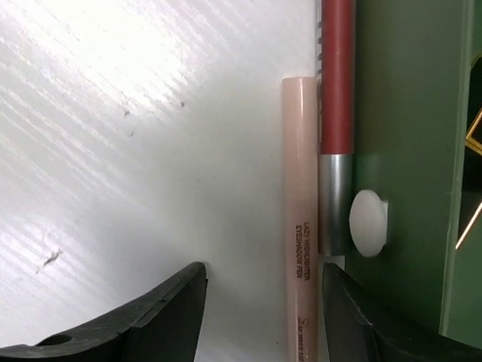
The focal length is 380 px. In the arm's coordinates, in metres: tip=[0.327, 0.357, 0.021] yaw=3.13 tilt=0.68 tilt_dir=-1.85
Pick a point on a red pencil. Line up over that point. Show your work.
Red pencil: at (336, 69)
Going straight down, the gripper lands at: (259, 266)
Error right in the picture ≈ 0.025 m
Error up in the picture ≈ 0.074 m
Picture right, in the arm's axes = (cos(yaw), sin(yaw)) = (cos(3.13), sin(3.13)) = (-1.000, 0.012)
Picture up, in the arm's axes = (-sin(yaw), cos(yaw)) = (-0.012, -1.000)
Move = error right × picture right + error up × picture up = 0.025 × (-1.000, 0.012) + 0.074 × (-0.012, -1.000) = (-0.026, -0.074) m
Target = tip + move = (0.327, 0.357) + (-0.026, -0.074) = (0.301, 0.283) m
Length of the move = √((-0.026)² + (-0.074)²) = 0.078 m
Already lined up (within 0.02 m)? 0.078 ≥ 0.02, so no
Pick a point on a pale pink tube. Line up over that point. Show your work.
Pale pink tube: at (301, 284)
Going straight down, the gripper lands at: (259, 266)
Error right in the picture ≈ 0.015 m
Error up in the picture ≈ -0.005 m
Picture right, in the arm's axes = (cos(yaw), sin(yaw)) = (cos(3.13), sin(3.13)) = (-1.000, 0.012)
Picture up, in the arm's axes = (-sin(yaw), cos(yaw)) = (-0.012, -1.000)
Move = error right × picture right + error up × picture up = 0.015 × (-1.000, 0.012) + (-0.005) × (-0.012, -1.000) = (-0.015, 0.005) m
Target = tip + move = (0.327, 0.357) + (-0.015, 0.005) = (0.312, 0.362) m
Length of the move = √((-0.015)² + 0.005²) = 0.016 m
Already lined up (within 0.02 m)? 0.016 < 0.02, so yes
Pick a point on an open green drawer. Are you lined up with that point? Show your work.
Open green drawer: at (415, 138)
Going straight down, the gripper lands at: (259, 266)
Error right in the picture ≈ 0.034 m
Error up in the picture ≈ 0.051 m
Picture right, in the arm's axes = (cos(yaw), sin(yaw)) = (cos(3.13), sin(3.13)) = (-1.000, 0.012)
Picture up, in the arm's axes = (-sin(yaw), cos(yaw)) = (-0.012, -1.000)
Move = error right × picture right + error up × picture up = 0.034 × (-1.000, 0.012) + 0.051 × (-0.012, -1.000) = (-0.035, -0.051) m
Target = tip + move = (0.327, 0.357) + (-0.035, -0.051) = (0.292, 0.306) m
Length of the move = √((-0.035)² + (-0.051)²) = 0.062 m
Lined up (within 0.02 m)? 0.062 ≥ 0.02, so no
